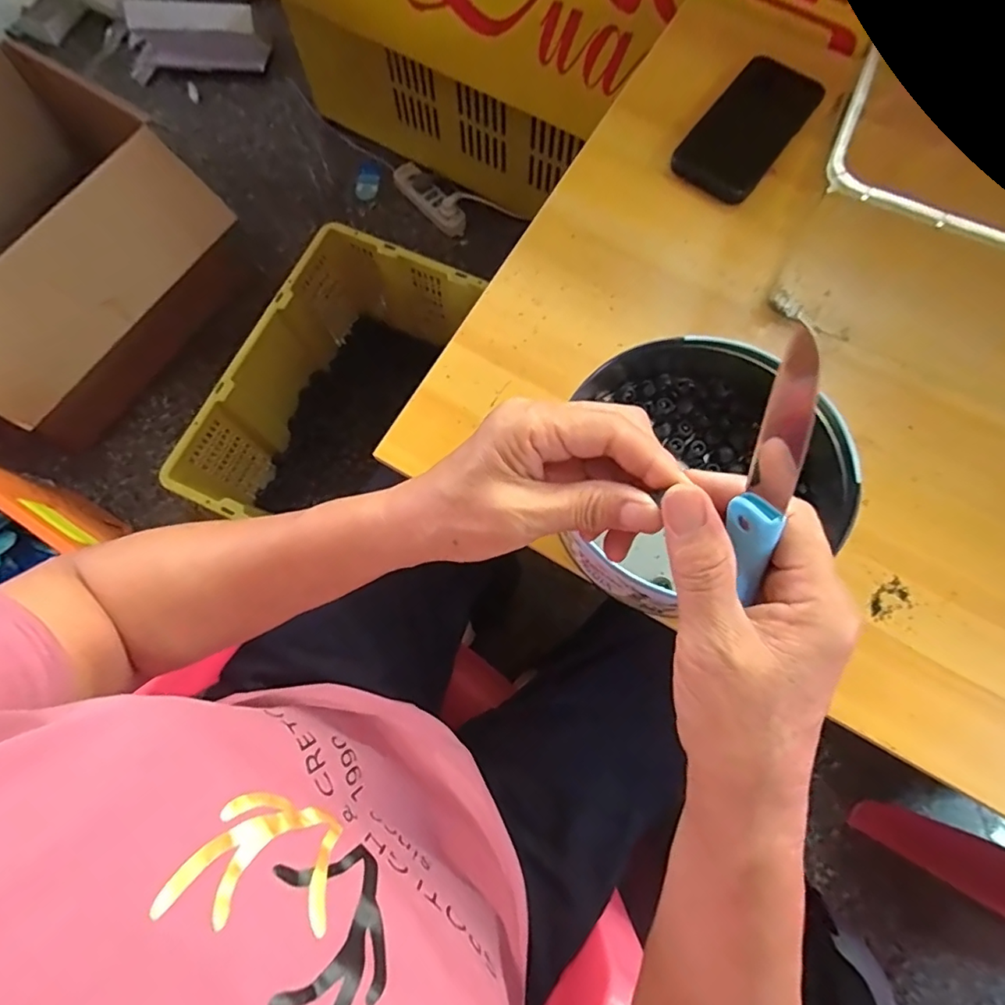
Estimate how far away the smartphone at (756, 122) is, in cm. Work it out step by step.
Edges: (792, 68), (699, 189)
Real size across the line of sight ≈ 14.6 cm
Size in pixels = √((792 - 699)² + (189 - 68)²) = 153 px
Focal length ≈ 530 px
Distance from the camera = focal length · real size / size in pixels = 530 · 14.6 / 153 = 50.6 cm
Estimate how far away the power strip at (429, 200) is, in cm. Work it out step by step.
Edges: (396, 168), (465, 233)
Real size across the line of sight ≈ 20.0 cm
Size in pixels = √((465 - 396)² + (233 - 168)²) = 95 px
Distance from the camera = focal length · real size / size in pixels = 530 · 20.0 / 95 = 111.6 cm
